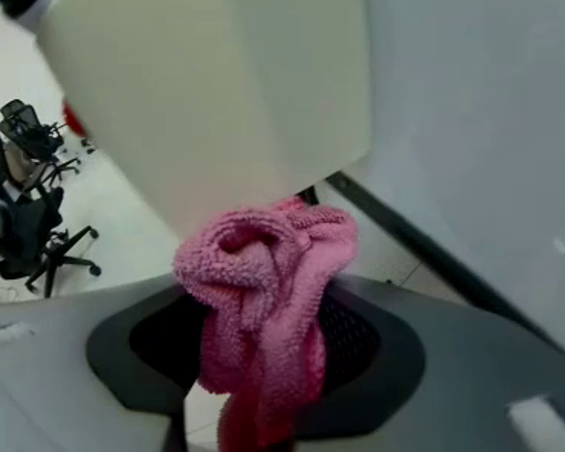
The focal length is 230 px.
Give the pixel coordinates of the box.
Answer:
(220, 29)

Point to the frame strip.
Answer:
(431, 251)

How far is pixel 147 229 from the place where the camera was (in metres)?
1.339

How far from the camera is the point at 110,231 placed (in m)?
1.396

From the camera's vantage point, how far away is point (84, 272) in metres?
1.203

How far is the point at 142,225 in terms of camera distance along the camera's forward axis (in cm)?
137.2

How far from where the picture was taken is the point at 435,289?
800mm

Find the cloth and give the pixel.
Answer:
(261, 297)

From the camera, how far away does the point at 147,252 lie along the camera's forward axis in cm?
123.0

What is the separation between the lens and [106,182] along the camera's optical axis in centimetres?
184.3

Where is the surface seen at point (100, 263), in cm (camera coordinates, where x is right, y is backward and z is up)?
(-110.5, -123.3, -29.9)

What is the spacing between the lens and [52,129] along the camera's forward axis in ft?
6.793
